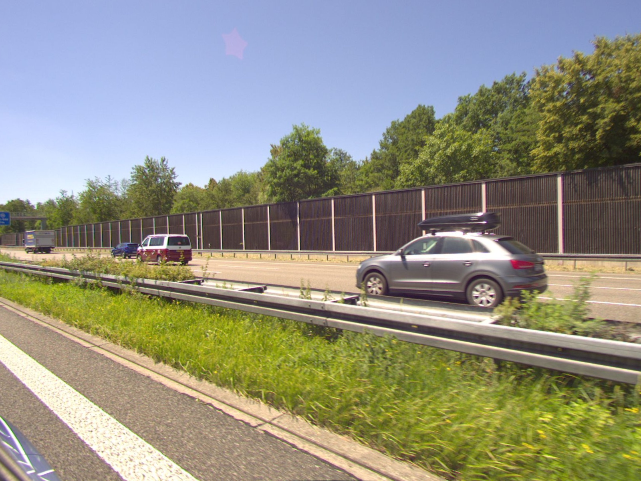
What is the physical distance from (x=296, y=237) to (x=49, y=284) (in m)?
22.1

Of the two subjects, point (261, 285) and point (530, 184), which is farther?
point (530, 184)

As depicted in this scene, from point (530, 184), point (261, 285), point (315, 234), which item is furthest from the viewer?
point (315, 234)

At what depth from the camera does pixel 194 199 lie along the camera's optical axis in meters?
76.9

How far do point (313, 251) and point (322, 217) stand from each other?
2.87m

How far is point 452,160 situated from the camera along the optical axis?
26.9 m

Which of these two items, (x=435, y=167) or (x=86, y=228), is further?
(x=86, y=228)

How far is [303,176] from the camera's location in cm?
3473

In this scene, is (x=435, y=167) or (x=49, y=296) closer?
(x=49, y=296)

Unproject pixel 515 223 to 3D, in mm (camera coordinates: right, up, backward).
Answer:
(11043, 936, -22299)

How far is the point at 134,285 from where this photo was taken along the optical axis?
867 centimetres

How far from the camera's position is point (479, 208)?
933 inches

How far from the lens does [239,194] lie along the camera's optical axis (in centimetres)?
7078

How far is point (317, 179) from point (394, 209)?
11.5m

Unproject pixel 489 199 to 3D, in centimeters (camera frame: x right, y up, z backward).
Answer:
(995, 236, -2323)

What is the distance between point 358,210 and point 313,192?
886 cm

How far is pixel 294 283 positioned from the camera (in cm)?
1403

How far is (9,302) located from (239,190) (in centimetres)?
6207

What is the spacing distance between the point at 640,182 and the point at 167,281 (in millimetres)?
21220

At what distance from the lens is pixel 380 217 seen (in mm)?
28472

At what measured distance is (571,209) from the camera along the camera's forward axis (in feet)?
67.0

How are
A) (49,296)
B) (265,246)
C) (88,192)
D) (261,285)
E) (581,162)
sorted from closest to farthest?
(49,296)
(261,285)
(581,162)
(265,246)
(88,192)

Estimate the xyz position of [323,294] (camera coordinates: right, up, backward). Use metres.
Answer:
(0.08, -1.42, -10.86)
